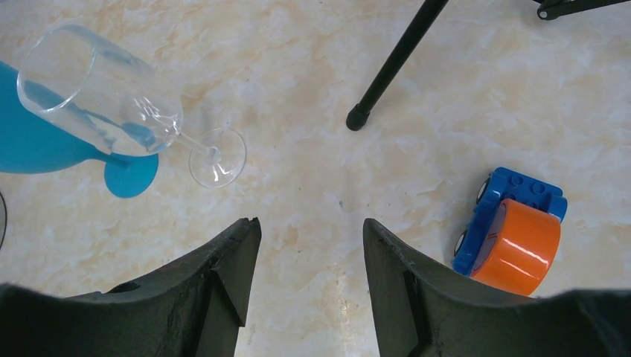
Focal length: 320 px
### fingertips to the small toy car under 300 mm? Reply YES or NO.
YES

